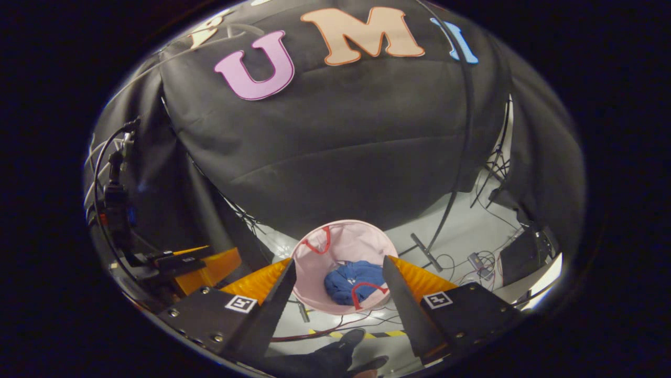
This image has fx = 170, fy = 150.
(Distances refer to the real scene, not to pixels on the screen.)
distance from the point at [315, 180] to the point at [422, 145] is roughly 48 cm
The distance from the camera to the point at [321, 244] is 65 cm.
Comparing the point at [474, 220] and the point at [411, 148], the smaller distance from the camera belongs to the point at [411, 148].
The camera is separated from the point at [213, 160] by 59 cm.
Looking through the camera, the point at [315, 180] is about 71 cm away.
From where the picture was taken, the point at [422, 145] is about 60 cm away.
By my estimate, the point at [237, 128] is 52 cm from the camera.
